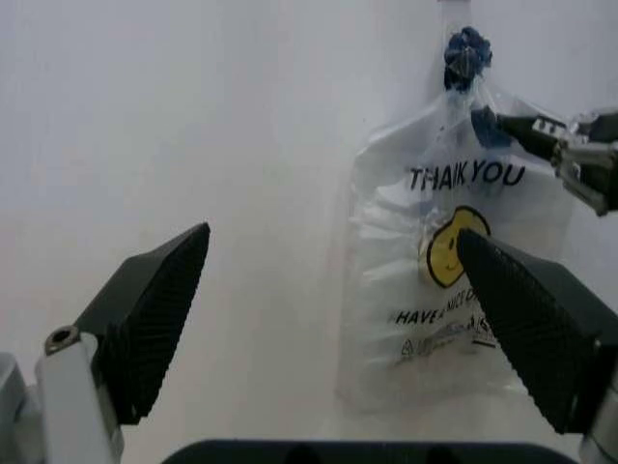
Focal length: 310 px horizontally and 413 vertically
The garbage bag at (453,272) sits 453mm from the camera.
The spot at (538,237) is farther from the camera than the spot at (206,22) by 73mm.
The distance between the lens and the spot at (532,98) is 462mm.
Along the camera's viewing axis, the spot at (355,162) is 457mm out.
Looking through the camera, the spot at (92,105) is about 426mm away.
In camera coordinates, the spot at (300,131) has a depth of 447mm.
